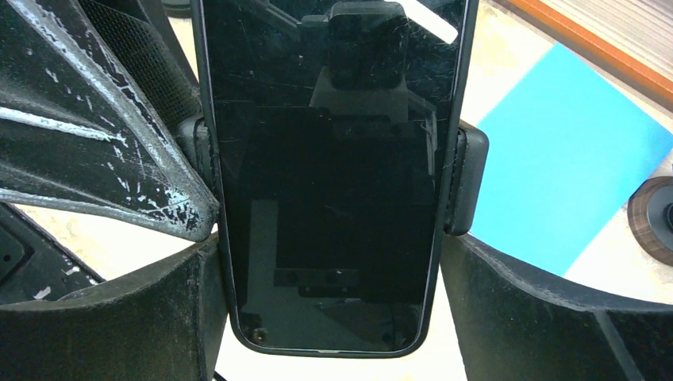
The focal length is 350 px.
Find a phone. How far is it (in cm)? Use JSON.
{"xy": [332, 75], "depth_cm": 9.2}
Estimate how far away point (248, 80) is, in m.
0.09
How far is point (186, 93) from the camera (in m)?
0.12
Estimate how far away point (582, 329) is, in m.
0.06
